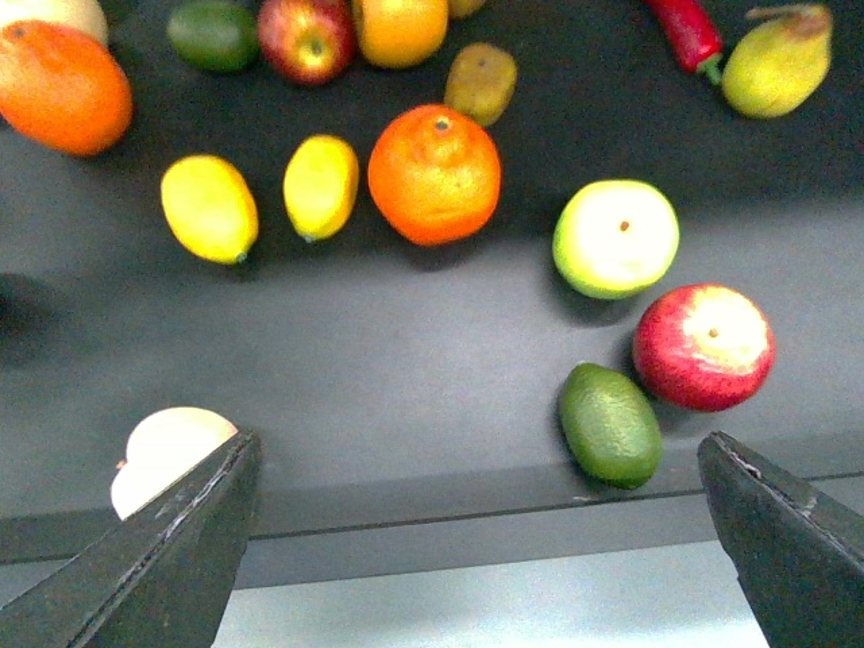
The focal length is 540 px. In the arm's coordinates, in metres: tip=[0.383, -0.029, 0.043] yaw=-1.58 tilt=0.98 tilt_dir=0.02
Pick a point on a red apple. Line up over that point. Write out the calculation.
Red apple: at (704, 346)
Spot straight below the gripper: (456, 549)
Gap right in the image ~ 0.155 m
Gap up in the image ~ 0.118 m
Image right, in the arm's axes = (cos(yaw), sin(yaw)) = (cos(-1.58), sin(-1.58)) = (-0.009, -1.000)
Image up, in the arm's axes = (-sin(yaw), cos(yaw)) = (1.000, -0.009)
Move = gap right * image right + gap up * image up = 0.155 * (-0.009, -1.000) + 0.118 * (1.000, -0.009) = (0.117, -0.156) m
New position = tip + move = (0.383, -0.029) + (0.117, -0.156) = (0.500, -0.185) m
Distance to move = sqrt(0.117**2 + (-0.156)**2) = 0.195 m
Lined up before moving (within 0.02 m)? 0.195 >= 0.02, so no
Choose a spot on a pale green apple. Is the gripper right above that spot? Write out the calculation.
Pale green apple: at (616, 238)
Spot straight below the gripper: (456, 549)
Gap right in the image ~ 0.107 m
Gap up in the image ~ 0.193 m
Image right, in the arm's axes = (cos(yaw), sin(yaw)) = (cos(-1.58), sin(-1.58)) = (-0.009, -1.000)
Image up, in the arm's axes = (-sin(yaw), cos(yaw)) = (1.000, -0.009)
Move = gap right * image right + gap up * image up = 0.107 * (-0.009, -1.000) + 0.193 * (1.000, -0.009) = (0.192, -0.109) m
New position = tip + move = (0.383, -0.029) + (0.192, -0.109) = (0.575, -0.138) m
Distance to move = sqrt(0.192**2 + (-0.109)**2) = 0.221 m
Lined up (within 0.02 m)? 0.221 >= 0.02, so no
